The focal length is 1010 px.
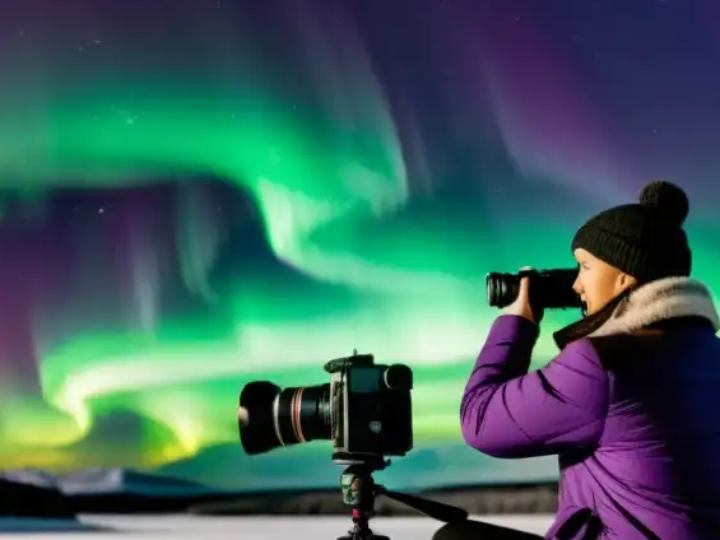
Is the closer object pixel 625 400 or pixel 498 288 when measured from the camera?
pixel 625 400

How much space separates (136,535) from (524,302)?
26.7 m

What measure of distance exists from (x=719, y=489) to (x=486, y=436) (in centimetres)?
52

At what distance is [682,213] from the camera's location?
256 cm

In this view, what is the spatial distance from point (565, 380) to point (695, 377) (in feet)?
0.92

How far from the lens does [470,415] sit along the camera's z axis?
2.43m

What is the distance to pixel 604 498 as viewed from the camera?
2319 millimetres

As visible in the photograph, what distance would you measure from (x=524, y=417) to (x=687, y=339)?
402mm

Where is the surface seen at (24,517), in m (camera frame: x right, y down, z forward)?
(-22.30, 16.51, 65.07)

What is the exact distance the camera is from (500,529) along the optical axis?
2.66 m

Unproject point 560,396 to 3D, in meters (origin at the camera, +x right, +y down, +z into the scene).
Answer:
(0.45, 0.28, 2.26)

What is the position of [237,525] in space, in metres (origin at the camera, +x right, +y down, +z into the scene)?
(-4.80, 10.04, 38.79)

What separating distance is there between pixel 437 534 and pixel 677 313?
0.96m

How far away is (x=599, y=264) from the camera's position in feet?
8.32

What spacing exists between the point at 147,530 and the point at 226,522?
478 inches

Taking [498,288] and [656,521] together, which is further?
[498,288]

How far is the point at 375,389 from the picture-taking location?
260 cm

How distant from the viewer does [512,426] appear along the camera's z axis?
2.34m

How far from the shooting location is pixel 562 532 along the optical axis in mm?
2374

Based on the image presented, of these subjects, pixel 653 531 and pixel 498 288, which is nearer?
pixel 653 531

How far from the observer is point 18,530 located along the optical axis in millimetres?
34652
